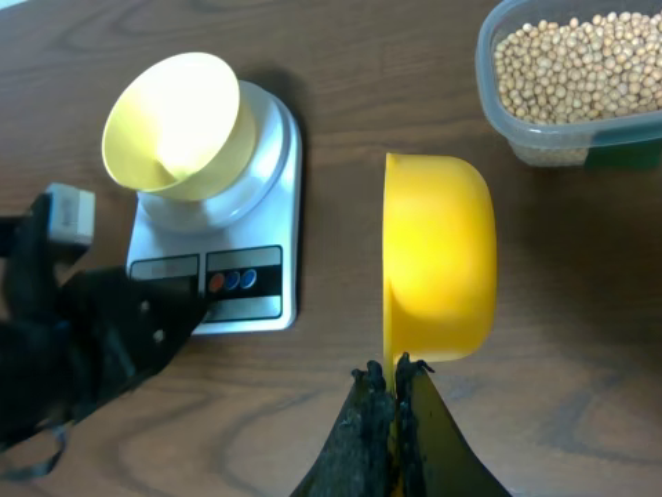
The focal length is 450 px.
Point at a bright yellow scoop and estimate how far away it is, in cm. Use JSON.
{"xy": [440, 235], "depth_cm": 10.1}
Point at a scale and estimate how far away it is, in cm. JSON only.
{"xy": [213, 246], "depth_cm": 35.4}
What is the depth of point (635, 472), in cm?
25.0
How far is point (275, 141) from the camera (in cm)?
35.6
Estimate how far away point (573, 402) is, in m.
0.270
